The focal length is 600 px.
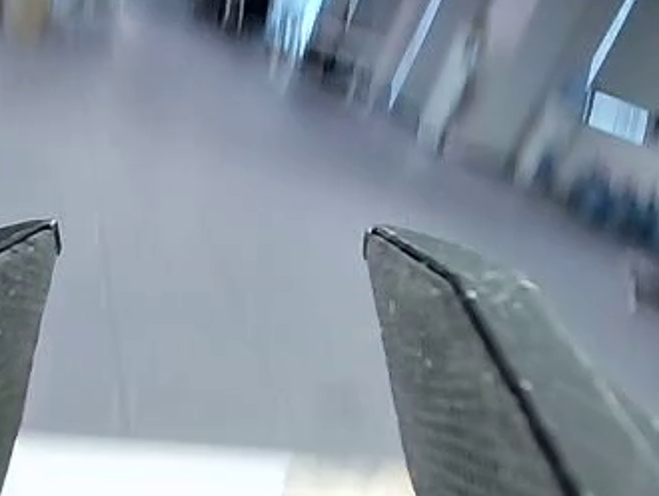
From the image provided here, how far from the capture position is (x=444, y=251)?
0.08m

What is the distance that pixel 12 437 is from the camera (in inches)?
3.16

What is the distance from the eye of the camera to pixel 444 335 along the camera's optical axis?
7.5 centimetres

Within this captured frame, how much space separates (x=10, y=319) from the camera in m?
0.08

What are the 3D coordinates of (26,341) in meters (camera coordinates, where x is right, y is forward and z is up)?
(-0.045, 0.086, -0.014)

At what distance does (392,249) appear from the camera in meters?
0.09

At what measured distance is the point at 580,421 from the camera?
6.1 centimetres

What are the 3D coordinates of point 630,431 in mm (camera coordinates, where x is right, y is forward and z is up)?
(27, 62, -16)

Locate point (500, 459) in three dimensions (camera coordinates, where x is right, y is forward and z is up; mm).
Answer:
(16, 65, -20)

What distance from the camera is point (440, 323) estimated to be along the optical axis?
0.08 m

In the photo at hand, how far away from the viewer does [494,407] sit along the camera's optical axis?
2.56 inches

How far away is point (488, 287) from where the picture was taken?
0.241 ft
